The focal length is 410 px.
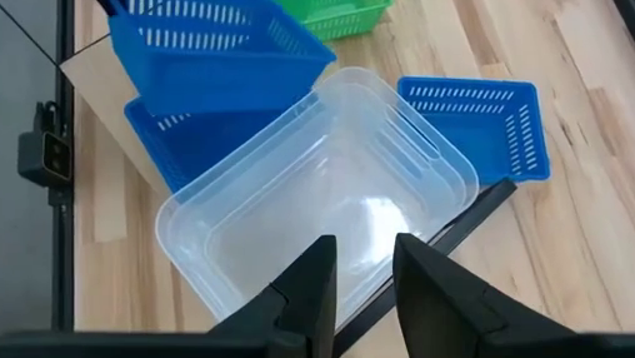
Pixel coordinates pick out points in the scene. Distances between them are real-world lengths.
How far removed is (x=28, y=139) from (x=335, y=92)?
32.1 centimetres

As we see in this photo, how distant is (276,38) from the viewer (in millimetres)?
388

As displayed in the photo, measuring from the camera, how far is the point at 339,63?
1.689 feet

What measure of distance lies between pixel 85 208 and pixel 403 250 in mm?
442

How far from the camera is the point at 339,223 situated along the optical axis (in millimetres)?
399

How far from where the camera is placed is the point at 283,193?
39.0cm

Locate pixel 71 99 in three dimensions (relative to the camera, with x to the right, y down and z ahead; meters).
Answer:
(-0.290, -0.093, 0.483)

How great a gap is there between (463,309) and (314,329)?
0.079 feet

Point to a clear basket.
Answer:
(323,210)

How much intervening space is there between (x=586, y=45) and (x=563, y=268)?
310 mm

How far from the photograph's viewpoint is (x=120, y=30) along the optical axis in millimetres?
285

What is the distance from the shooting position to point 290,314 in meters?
0.06

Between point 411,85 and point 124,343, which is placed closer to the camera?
point 124,343

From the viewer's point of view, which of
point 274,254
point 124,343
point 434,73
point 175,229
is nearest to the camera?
point 124,343

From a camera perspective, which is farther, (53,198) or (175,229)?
(53,198)

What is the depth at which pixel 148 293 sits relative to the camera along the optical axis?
16.33 inches

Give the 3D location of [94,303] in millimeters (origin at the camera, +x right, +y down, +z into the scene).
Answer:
(-225, 126, 411)

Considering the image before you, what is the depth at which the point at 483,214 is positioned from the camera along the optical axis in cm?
26.9

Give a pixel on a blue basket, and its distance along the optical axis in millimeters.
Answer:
(216, 30), 373 millimeters
